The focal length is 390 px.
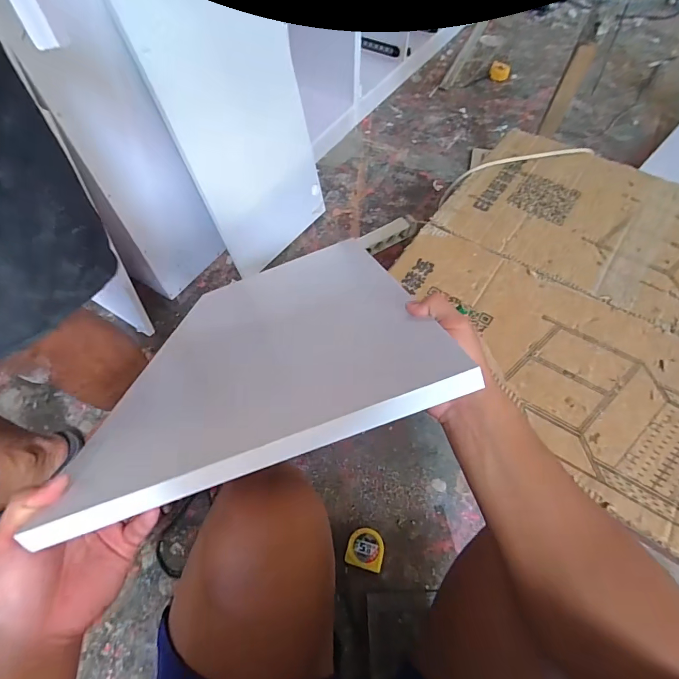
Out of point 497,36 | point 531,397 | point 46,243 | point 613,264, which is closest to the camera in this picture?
point 46,243

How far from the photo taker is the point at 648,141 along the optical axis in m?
1.372

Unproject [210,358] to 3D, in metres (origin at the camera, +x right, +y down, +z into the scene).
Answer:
(-0.287, 0.042, 0.867)

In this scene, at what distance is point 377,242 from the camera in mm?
1113

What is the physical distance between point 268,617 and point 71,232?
0.432 meters

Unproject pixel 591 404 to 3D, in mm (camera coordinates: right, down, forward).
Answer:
(306, 79, 475)

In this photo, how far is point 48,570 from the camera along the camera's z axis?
0.965ft

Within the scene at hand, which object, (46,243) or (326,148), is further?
(326,148)

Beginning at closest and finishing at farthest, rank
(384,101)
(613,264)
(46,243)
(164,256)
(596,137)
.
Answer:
(46,243), (613,264), (164,256), (596,137), (384,101)

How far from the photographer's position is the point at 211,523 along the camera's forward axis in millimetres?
377

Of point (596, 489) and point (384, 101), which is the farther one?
point (384, 101)

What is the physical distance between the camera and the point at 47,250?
406 millimetres

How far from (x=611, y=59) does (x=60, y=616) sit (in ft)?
8.051

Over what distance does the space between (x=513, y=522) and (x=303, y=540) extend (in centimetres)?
18.7

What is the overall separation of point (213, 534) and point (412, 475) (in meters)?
0.536

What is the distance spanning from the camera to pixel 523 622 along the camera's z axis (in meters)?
0.331

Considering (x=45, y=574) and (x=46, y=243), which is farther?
(x=46, y=243)

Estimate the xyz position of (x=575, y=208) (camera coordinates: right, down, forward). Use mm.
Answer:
(393, -218, 651)

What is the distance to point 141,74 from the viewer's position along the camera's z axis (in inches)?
27.96

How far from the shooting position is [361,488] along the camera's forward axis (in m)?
0.804

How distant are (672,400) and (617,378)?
6.4 cm

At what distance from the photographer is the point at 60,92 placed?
61.4 cm

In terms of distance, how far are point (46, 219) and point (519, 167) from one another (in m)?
0.723
